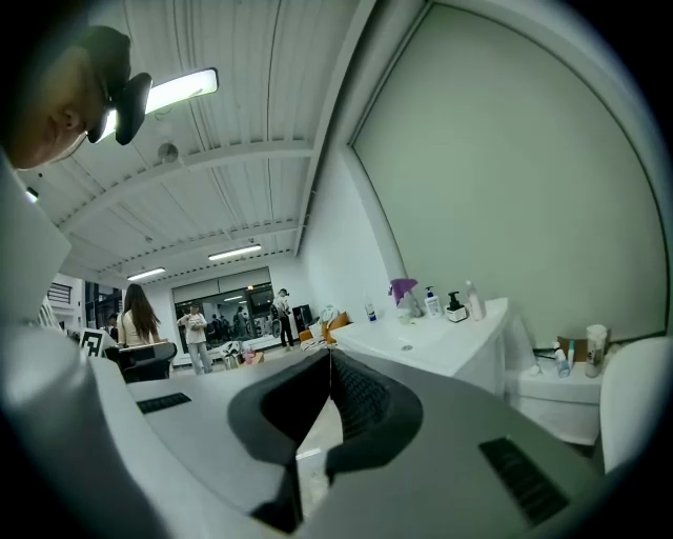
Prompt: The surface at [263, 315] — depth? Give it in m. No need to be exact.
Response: 4.5 m

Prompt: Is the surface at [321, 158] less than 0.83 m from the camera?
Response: Nope

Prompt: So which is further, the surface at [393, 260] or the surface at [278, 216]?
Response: The surface at [278, 216]

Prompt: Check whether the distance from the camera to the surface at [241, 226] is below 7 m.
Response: Yep

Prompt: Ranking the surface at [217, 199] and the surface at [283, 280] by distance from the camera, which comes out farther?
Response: The surface at [283, 280]

